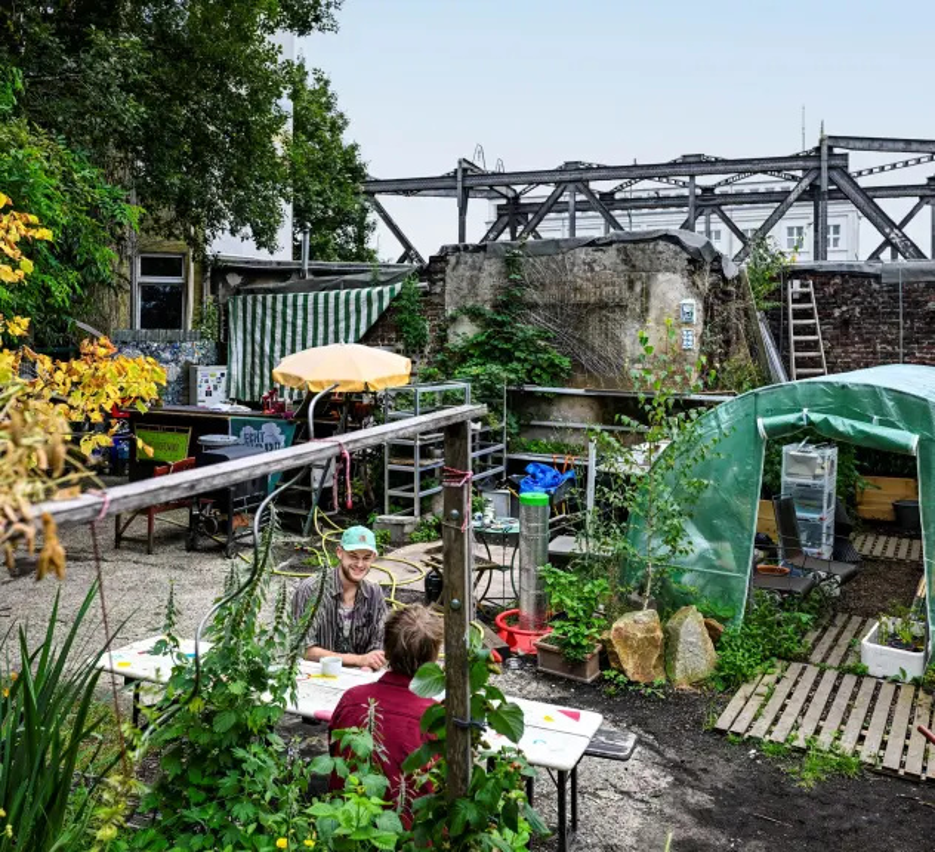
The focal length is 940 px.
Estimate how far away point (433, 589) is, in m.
7.641
